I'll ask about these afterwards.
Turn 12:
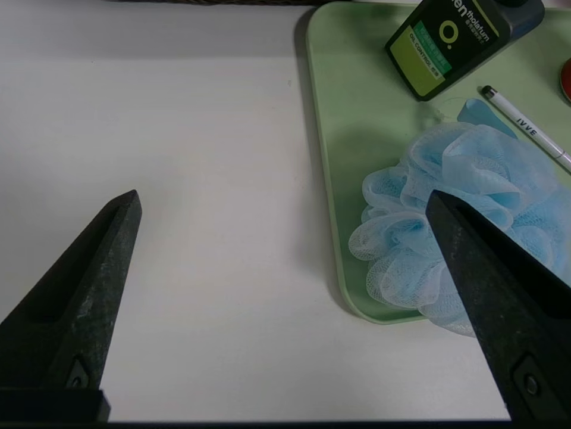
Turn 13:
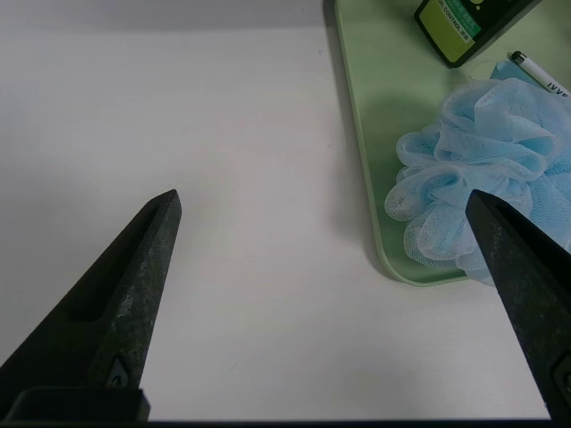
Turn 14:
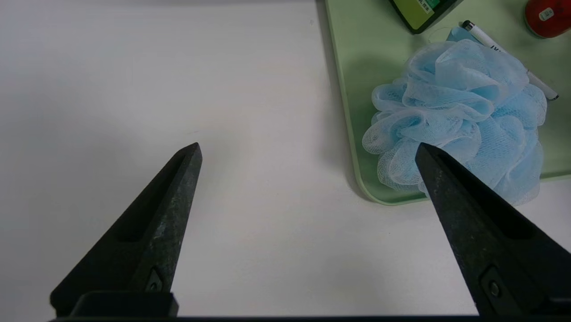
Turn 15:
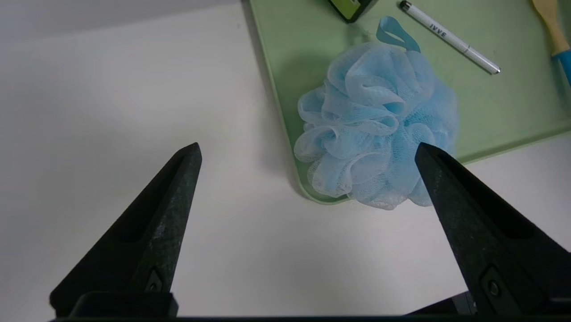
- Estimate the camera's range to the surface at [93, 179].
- ~27.3 cm
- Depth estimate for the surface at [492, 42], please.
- ~33.6 cm
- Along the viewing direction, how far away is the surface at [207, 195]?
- ~28.8 cm
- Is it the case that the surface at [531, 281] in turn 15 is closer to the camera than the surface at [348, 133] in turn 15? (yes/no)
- Yes
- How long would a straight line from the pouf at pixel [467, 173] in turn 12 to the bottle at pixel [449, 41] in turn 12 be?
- ~12.7 cm
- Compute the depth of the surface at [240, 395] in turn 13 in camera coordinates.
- ~26.6 cm
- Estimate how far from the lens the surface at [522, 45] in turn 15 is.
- ~34.1 cm
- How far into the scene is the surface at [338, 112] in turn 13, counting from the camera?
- ~31.4 cm
